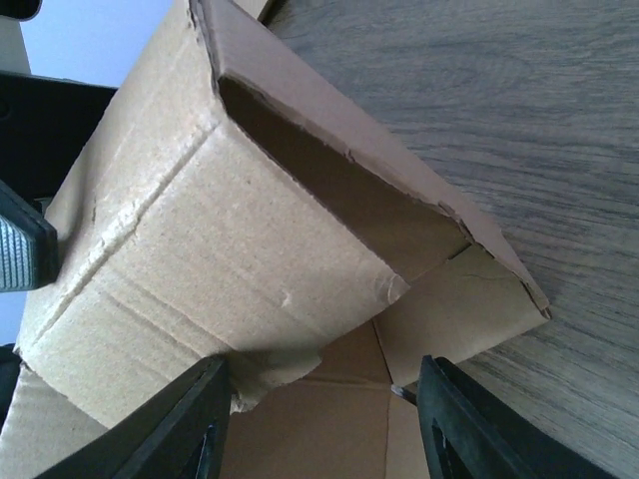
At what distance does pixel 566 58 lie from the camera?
0.21m

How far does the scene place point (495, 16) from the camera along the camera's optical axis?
0.25 metres

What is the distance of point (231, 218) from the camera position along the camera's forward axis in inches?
2.74

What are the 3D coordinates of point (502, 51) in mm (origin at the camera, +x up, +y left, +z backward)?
(117, -115, -240)

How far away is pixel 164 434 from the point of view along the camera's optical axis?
5.9 centimetres

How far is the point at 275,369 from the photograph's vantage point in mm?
94

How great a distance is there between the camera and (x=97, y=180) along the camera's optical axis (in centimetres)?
9.1

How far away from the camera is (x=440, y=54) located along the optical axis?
276mm

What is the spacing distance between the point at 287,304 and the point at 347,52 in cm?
33.6

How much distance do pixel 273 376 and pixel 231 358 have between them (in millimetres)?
12

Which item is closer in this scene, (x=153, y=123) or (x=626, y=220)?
(x=153, y=123)

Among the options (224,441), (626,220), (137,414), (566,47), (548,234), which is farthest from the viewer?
(566,47)

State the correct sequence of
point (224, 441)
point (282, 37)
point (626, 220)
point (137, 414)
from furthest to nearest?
point (282, 37) > point (626, 220) > point (224, 441) > point (137, 414)

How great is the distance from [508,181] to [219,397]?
19.0cm

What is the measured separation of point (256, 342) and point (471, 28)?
270 mm

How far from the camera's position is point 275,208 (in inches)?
2.69

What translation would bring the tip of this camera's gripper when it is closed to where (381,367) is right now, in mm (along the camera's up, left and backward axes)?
(-38, -35, -124)

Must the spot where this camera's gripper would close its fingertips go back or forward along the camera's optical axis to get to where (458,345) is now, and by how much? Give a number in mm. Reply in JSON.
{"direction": "forward", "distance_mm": 106}

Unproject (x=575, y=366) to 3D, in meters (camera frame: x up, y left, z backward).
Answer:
(-0.054, -0.110, -0.165)

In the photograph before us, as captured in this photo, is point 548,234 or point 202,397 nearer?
point 202,397

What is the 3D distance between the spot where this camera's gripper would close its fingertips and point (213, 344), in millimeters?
28

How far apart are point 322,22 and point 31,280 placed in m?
0.41

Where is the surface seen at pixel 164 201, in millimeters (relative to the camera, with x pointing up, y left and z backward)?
(7, 27, -68)

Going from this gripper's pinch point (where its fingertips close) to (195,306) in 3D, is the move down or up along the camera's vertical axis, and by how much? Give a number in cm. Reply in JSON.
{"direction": "up", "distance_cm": 2.0}

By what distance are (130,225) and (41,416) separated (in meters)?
0.07

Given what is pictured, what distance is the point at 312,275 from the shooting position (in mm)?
77
